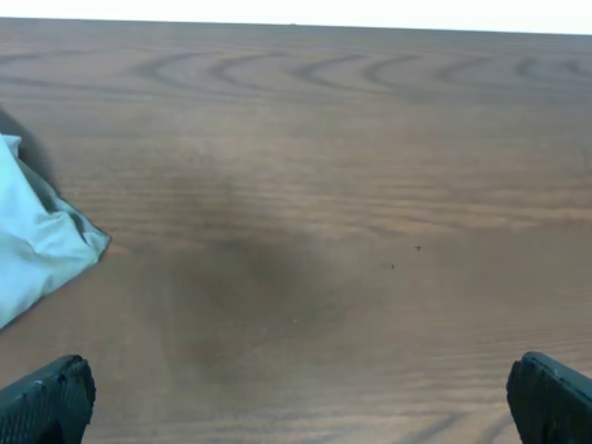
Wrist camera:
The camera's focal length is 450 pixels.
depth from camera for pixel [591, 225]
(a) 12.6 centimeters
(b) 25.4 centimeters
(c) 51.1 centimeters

(c)

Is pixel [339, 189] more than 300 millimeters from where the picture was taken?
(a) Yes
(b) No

(a)

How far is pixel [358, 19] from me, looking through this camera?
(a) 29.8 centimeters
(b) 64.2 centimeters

(b)

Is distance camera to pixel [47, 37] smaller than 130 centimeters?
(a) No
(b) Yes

(b)

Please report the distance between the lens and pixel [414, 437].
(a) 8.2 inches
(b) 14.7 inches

(b)

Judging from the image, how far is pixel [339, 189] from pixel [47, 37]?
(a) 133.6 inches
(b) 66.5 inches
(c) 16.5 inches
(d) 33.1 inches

(c)

